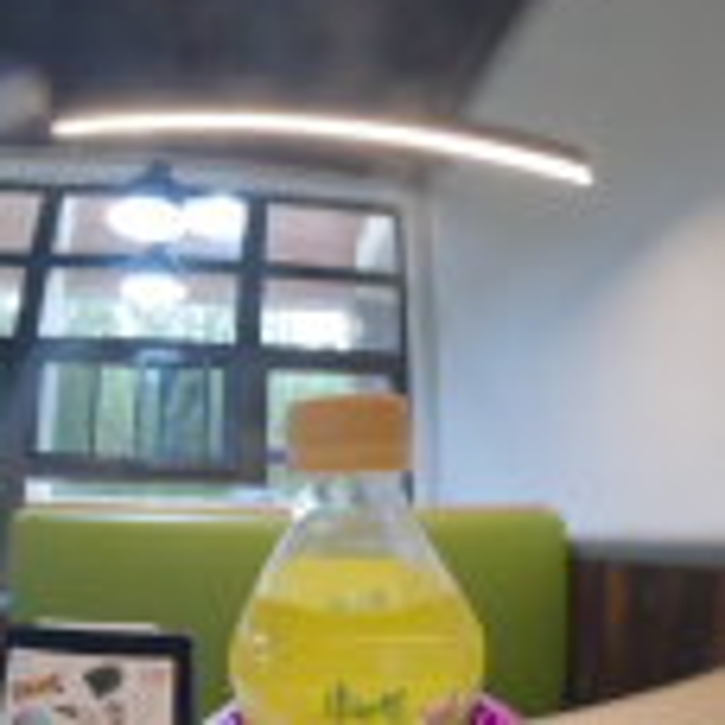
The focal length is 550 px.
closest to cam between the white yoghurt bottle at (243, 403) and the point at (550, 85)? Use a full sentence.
This image doesn't seem to have a white yoghurt bottle in it.
Check whether the distance from the camera to the point at (162, 352) exceeds 400 cm. (Y/N)
N.
Find a bottle and give the pixel.
(359, 683)
